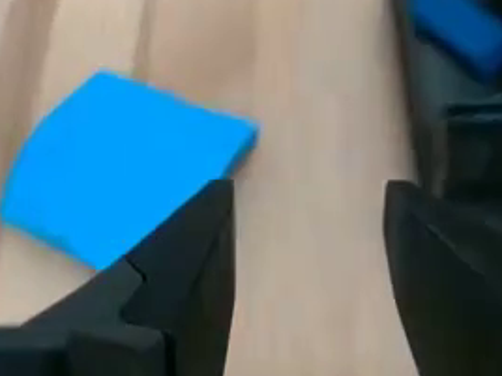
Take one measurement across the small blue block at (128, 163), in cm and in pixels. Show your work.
Real size ≈ 7.0 cm
Edge pixels: (81, 258), (164, 93)
Size in the image = √((164 - 81)² + (258 - 93)²) = 185 px
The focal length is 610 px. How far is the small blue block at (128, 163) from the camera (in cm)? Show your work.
Depth = focal length × real size / size in the image = 610 × 7.0 / 185 = 23.1 cm
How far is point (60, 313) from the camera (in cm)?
6.1
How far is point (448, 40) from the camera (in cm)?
24.0
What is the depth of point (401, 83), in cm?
24.2
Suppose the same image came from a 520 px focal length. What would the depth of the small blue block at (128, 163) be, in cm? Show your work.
Depth = focal length × real size / size in the image = 520 × 7.0 / 185 = 19.7 cm
